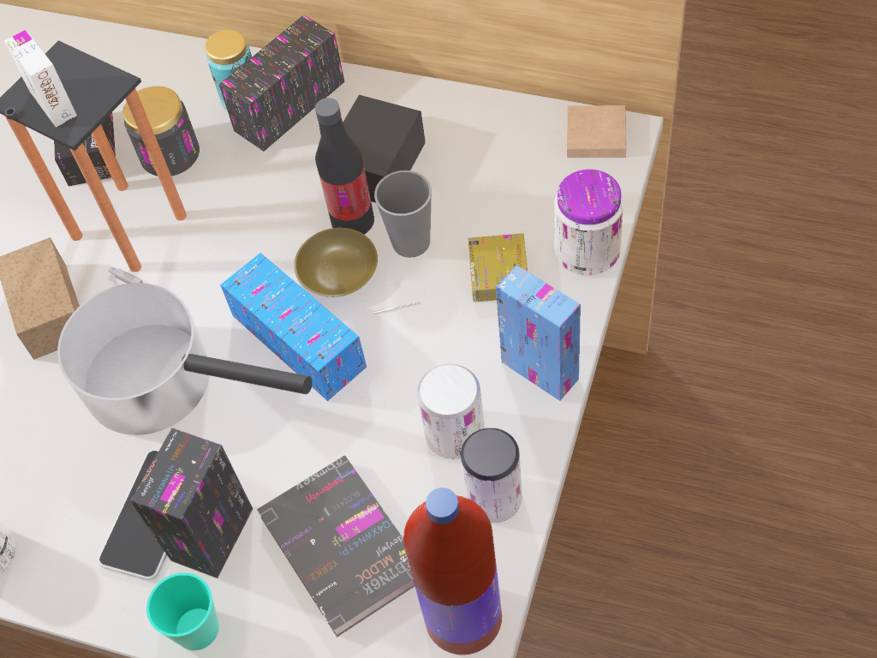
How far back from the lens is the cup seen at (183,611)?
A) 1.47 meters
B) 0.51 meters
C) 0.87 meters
A

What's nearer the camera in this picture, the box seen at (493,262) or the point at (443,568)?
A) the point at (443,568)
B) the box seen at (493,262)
A

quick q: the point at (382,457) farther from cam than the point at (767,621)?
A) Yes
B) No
B

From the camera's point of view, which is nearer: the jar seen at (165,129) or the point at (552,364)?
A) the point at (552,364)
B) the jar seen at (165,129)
A

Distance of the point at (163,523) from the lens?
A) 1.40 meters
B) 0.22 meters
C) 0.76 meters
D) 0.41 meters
A

